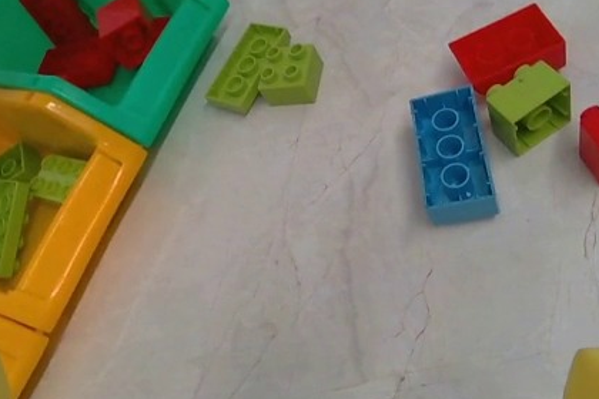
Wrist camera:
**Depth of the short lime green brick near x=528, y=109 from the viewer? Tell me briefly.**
Looks like 24.9 cm.

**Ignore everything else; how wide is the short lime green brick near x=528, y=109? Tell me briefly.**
Roughly 3.9 cm.

